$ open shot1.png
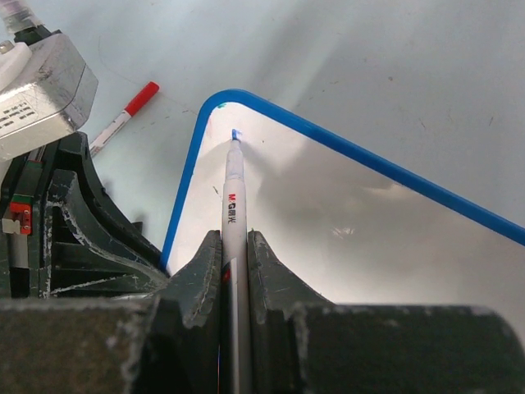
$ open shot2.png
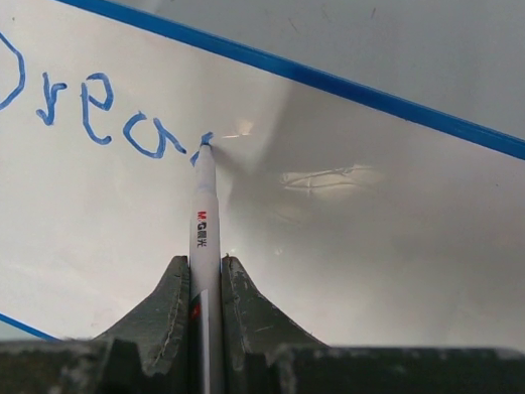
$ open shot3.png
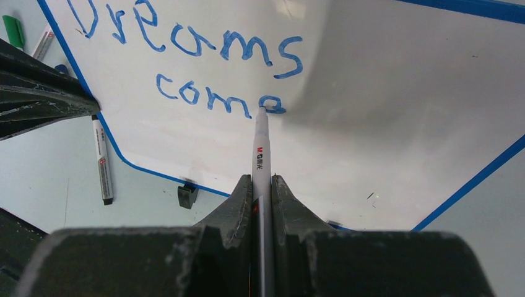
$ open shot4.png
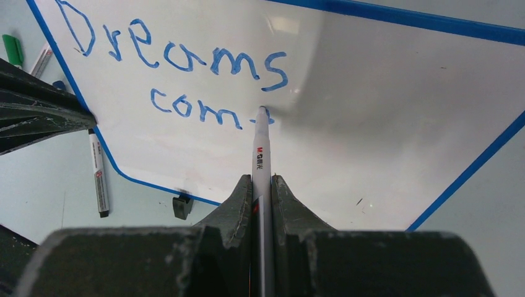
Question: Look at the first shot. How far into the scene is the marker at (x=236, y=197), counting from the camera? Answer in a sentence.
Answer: It's 14.5 cm away.

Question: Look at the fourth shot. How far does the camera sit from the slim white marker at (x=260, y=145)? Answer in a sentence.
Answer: The slim white marker at (x=260, y=145) sits about 14.5 cm away.

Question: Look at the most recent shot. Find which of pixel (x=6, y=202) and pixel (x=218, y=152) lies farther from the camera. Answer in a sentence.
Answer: Pixel (x=6, y=202) lies farther out.

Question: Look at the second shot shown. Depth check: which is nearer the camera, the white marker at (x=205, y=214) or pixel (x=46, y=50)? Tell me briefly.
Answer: The white marker at (x=205, y=214), I think.

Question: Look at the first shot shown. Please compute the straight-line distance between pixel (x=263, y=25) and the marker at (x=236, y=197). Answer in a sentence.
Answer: The distance is about 31.4 cm.

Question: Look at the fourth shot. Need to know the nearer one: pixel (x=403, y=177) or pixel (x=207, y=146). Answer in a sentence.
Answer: Pixel (x=403, y=177) is nearer the lens.

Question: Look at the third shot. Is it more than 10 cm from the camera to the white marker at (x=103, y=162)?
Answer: Yep

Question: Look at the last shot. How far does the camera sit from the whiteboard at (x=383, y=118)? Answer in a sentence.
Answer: Its depth is about 15.9 cm.

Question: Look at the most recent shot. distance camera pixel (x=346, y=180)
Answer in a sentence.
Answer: The camera is 20.5 cm from pixel (x=346, y=180).

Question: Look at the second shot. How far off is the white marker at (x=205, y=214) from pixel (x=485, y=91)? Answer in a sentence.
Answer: The distance is about 30.5 cm.

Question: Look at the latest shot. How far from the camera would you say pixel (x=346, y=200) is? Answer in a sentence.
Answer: Pixel (x=346, y=200) sits about 22.1 cm away.

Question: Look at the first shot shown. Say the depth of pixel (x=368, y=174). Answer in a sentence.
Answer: The depth is 17.0 cm.

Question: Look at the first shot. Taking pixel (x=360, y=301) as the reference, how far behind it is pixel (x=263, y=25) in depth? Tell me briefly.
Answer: By about 19.0 cm.

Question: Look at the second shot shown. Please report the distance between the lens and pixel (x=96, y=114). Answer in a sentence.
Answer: That's 18.2 cm.

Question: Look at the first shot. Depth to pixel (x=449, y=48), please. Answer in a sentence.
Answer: The camera is 38.8 cm from pixel (x=449, y=48).

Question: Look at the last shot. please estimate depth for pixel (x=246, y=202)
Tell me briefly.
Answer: Somewhere near 10.2 cm.

